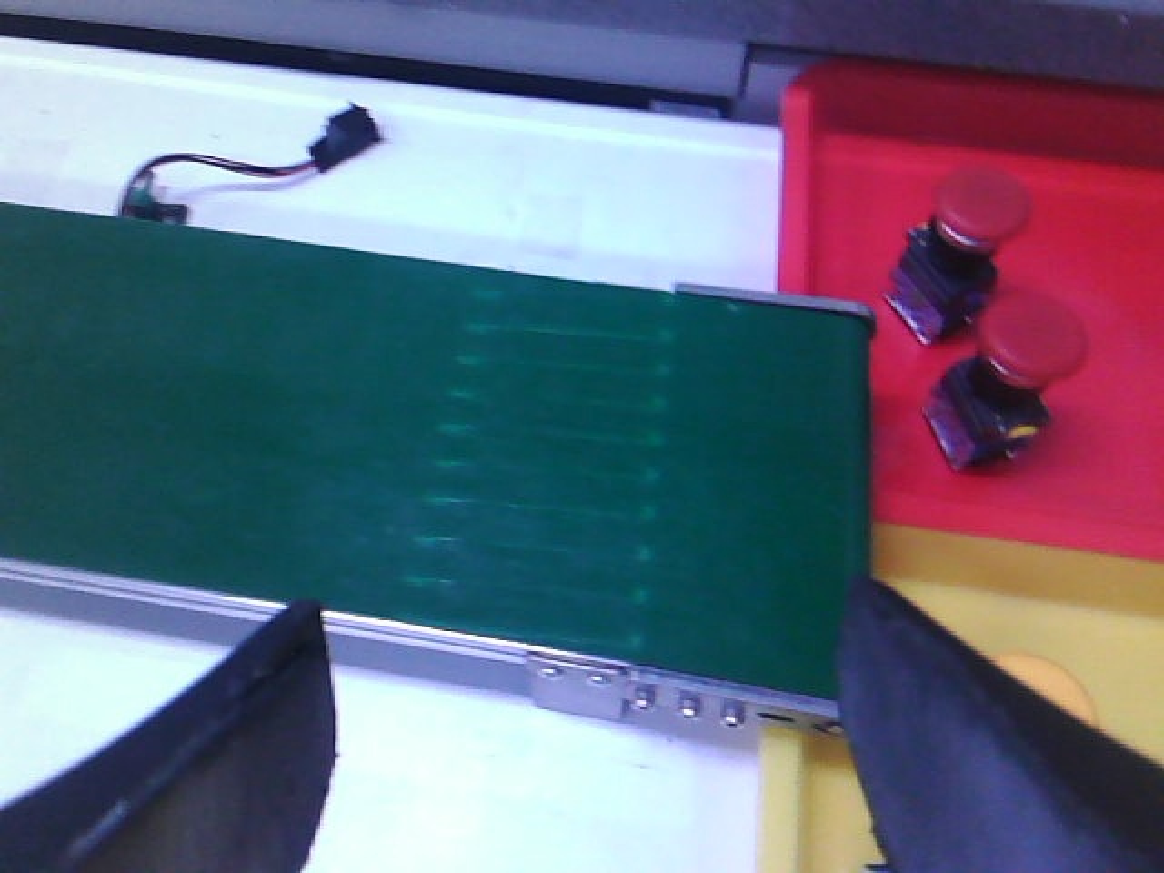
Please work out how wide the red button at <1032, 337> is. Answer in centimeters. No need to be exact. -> I'd estimate 4 cm.
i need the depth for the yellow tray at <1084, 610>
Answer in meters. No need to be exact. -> 0.36 m or so.
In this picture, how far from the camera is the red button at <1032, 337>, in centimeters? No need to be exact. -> The depth is 34 cm.
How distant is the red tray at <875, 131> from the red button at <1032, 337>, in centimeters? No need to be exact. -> Just about 20 cm.
